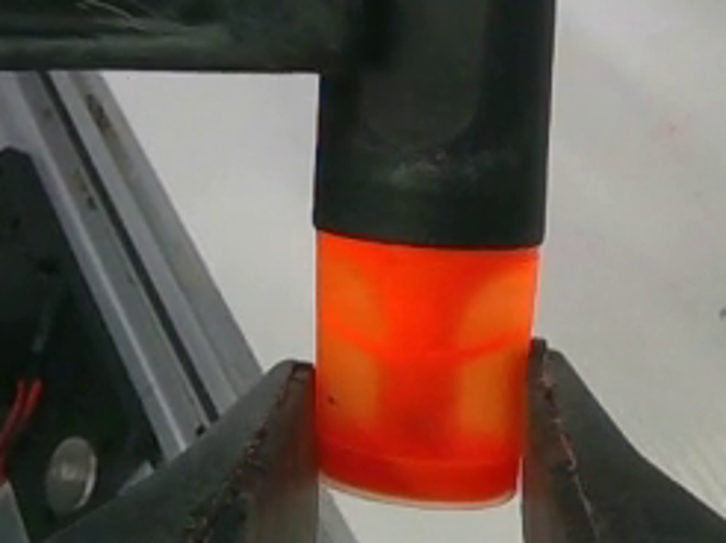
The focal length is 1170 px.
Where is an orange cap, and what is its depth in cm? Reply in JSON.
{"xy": [429, 326], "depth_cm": 13.1}
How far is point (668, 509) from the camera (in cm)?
9.2
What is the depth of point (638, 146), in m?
0.344
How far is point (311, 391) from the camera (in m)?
0.133
